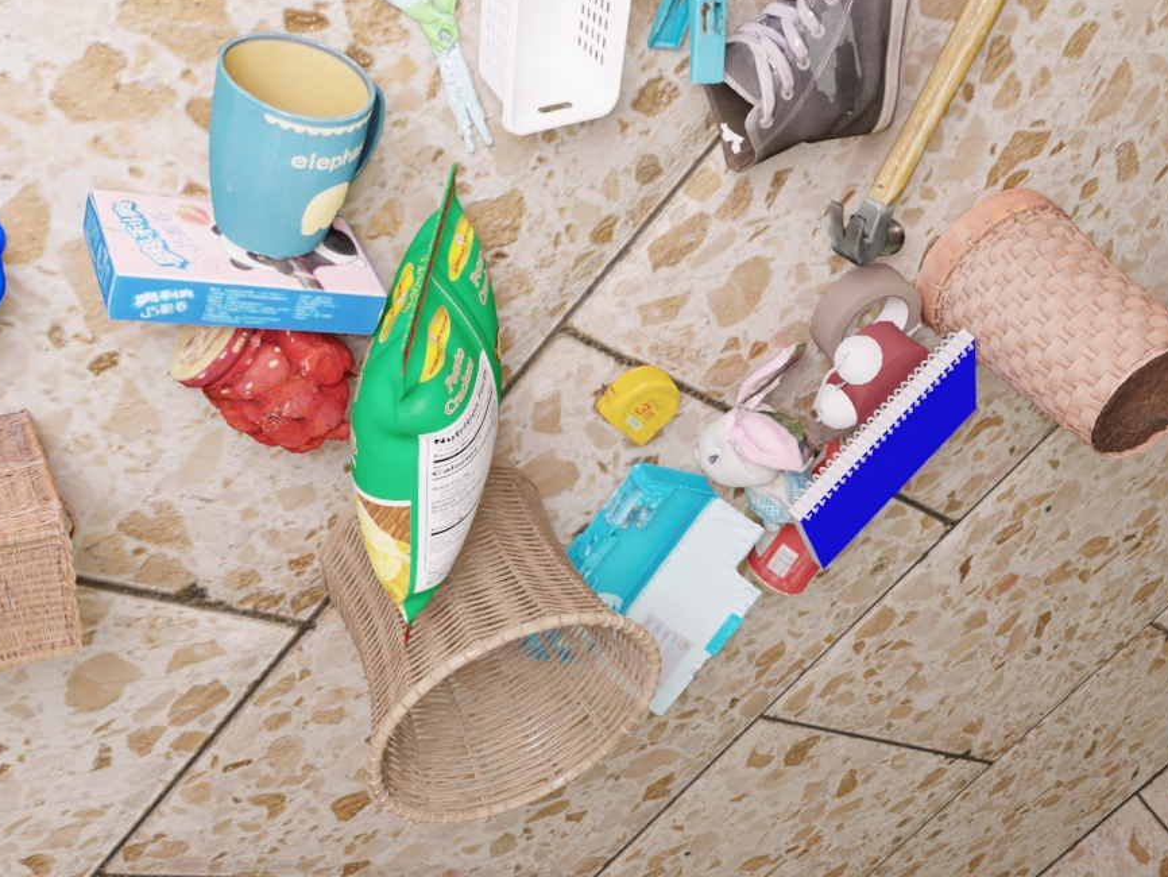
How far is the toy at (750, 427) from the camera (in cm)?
109.0
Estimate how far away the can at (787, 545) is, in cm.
119.7
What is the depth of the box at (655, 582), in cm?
113.9
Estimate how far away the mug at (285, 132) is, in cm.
70.2
